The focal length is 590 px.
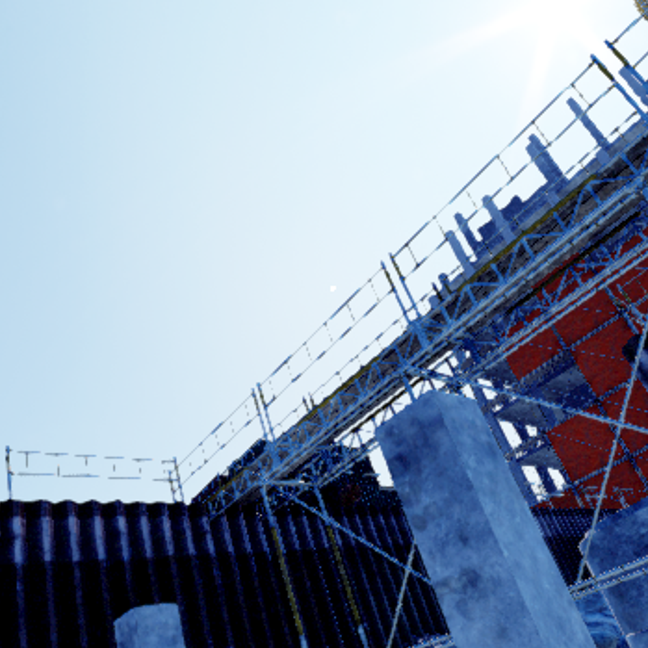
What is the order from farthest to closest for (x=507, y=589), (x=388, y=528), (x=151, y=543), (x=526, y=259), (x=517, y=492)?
(x=388, y=528) → (x=151, y=543) → (x=526, y=259) → (x=517, y=492) → (x=507, y=589)

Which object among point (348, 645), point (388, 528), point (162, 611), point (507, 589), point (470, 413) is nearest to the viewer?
point (507, 589)

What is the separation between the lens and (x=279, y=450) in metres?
11.9

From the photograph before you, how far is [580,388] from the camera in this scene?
1794 inches

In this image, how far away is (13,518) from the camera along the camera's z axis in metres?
10.1

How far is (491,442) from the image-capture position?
4.48 m

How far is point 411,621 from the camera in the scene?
589 inches

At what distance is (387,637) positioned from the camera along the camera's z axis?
1410 centimetres

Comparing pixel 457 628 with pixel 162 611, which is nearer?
pixel 457 628

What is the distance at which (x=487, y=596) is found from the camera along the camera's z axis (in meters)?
3.65

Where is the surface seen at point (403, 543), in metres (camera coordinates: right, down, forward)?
(2.33, 6.53, 16.83)

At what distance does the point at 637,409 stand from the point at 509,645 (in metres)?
37.6

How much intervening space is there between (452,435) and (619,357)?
38.3 m

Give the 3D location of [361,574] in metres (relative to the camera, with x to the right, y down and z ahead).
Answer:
(0.96, 6.61, 14.75)

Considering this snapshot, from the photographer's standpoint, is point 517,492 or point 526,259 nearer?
point 517,492

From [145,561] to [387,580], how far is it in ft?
23.1

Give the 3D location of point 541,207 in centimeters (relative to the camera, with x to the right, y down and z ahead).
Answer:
(1619, -826, 4740)

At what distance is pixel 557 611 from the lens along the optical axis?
11.9 ft

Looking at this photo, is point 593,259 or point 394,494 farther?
point 593,259

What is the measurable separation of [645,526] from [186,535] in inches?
339

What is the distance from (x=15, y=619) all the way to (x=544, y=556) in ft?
29.6

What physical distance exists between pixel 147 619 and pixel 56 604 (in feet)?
13.0

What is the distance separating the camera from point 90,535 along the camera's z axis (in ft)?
35.6
